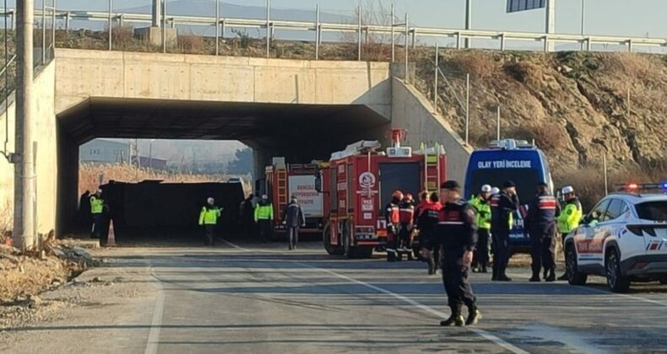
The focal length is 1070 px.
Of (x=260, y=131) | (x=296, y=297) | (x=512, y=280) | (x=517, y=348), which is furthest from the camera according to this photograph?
(x=260, y=131)

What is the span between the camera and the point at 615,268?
17.7 metres

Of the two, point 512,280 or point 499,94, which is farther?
point 499,94

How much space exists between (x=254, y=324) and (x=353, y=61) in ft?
89.2

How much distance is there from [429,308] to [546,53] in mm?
31475

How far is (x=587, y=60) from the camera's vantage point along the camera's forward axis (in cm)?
4494

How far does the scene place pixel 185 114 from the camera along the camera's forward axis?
1715 inches

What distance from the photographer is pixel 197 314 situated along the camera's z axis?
586 inches

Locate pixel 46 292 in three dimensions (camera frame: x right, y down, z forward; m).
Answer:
(-5.03, 2.03, 18.69)

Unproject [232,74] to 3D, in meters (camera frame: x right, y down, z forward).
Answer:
(-3.59, -3.65, 38.00)

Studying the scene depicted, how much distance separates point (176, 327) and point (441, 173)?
15075 millimetres

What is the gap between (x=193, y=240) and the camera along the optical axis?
42.5m

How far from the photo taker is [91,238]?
3925 cm

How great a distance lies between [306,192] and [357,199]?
479 inches

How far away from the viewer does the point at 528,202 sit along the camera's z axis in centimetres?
2469

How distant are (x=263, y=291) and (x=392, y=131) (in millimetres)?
10864

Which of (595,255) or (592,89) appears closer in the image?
(595,255)

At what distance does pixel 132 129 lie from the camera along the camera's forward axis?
175 feet

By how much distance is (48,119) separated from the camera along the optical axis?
114ft

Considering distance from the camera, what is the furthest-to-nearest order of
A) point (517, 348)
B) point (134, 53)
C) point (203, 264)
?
point (134, 53)
point (203, 264)
point (517, 348)

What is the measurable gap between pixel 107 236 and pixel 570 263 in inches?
973

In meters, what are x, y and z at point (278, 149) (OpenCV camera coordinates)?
(-2.80, -1.39, 54.03)
